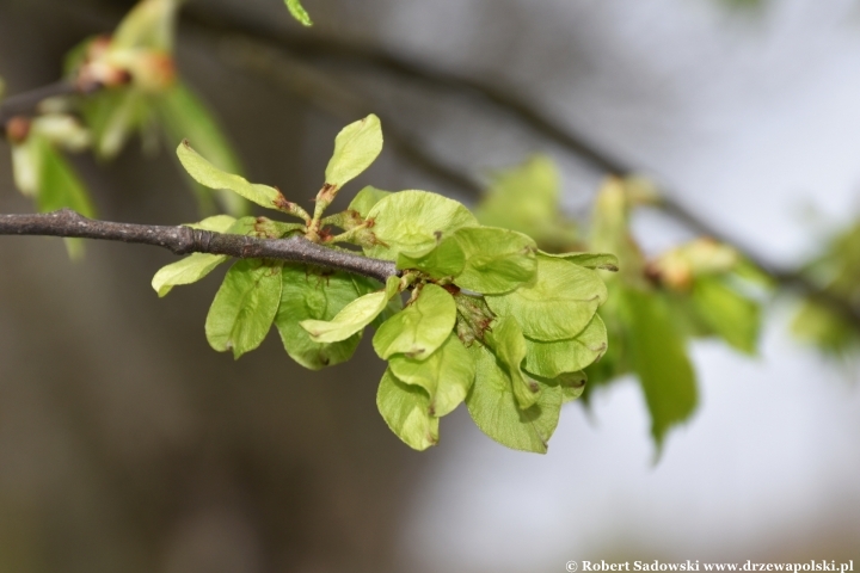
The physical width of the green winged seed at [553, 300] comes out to 1.1 cm.
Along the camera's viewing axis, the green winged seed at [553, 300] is 13.5 cm out.
